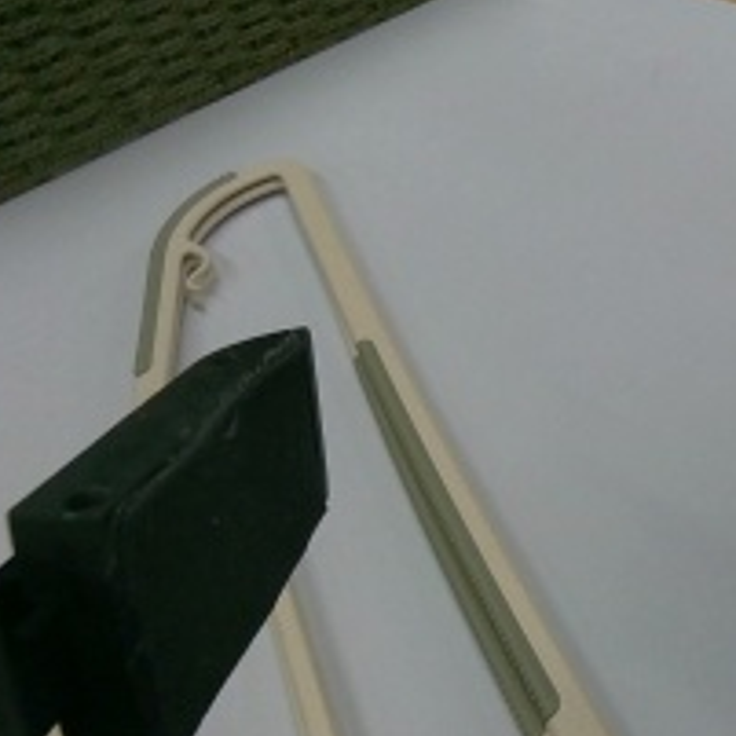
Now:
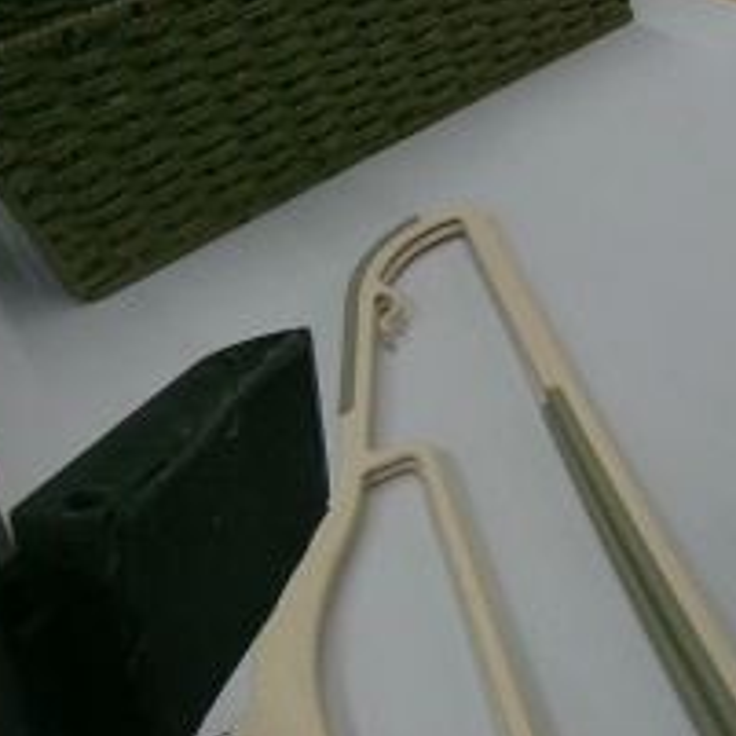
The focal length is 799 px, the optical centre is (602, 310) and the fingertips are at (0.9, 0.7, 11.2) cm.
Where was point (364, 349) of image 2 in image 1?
[167, 308]
